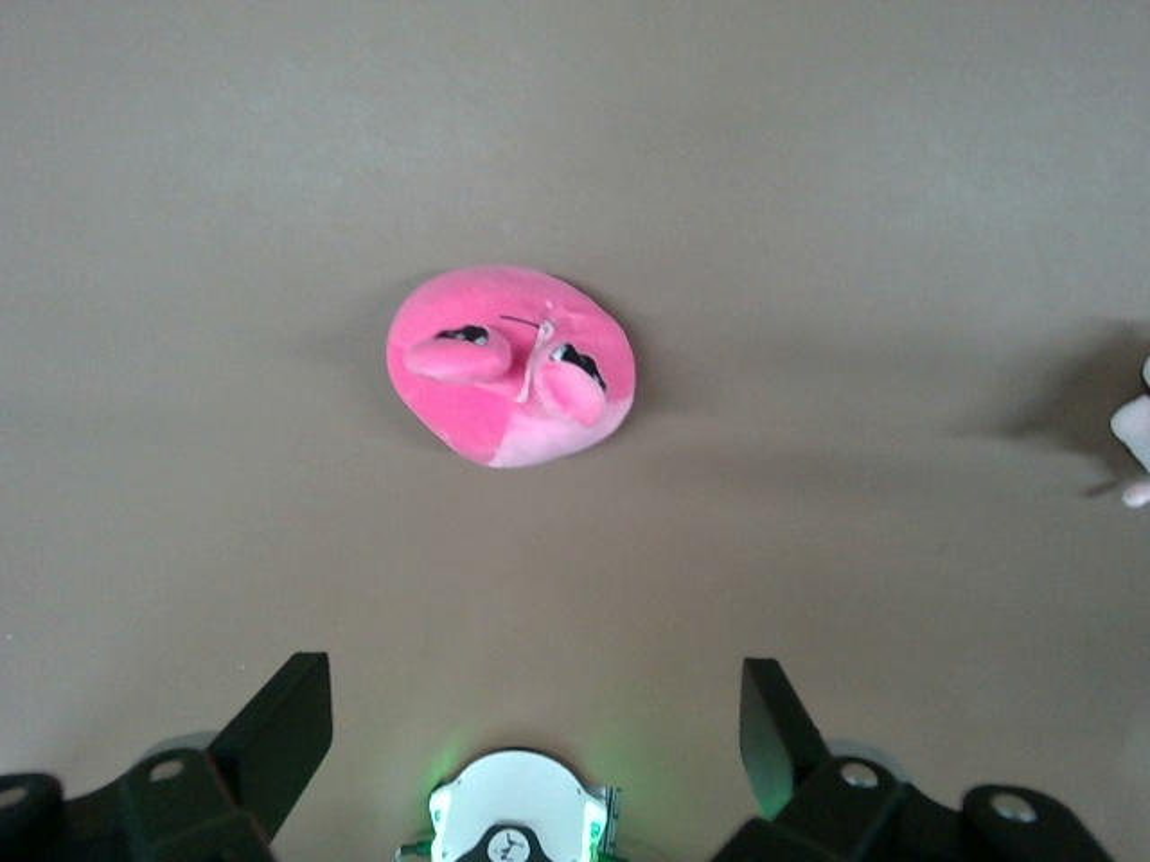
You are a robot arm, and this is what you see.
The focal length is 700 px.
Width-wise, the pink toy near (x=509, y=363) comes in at 17 cm.
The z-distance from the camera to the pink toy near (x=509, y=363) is 44 cm.
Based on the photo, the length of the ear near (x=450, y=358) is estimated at 7 cm.
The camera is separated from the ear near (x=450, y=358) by 42 cm.
